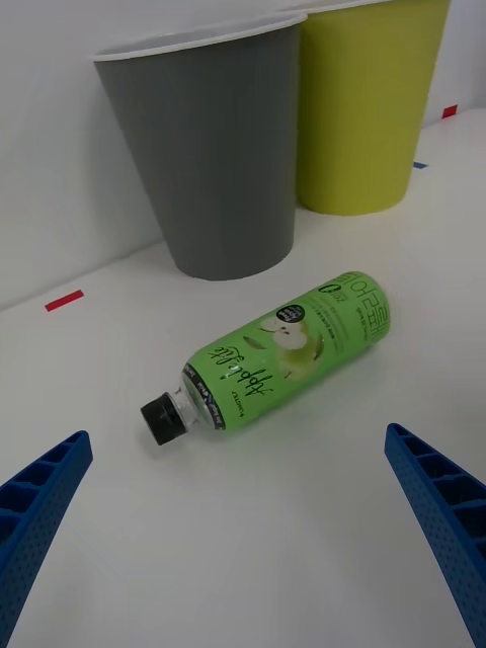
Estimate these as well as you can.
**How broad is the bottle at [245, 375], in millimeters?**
62 mm

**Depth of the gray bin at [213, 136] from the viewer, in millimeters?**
347 mm

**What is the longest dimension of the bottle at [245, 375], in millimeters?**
201 mm

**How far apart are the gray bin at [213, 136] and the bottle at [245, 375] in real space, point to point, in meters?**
0.216 m

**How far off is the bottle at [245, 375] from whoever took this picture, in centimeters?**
26.9 cm

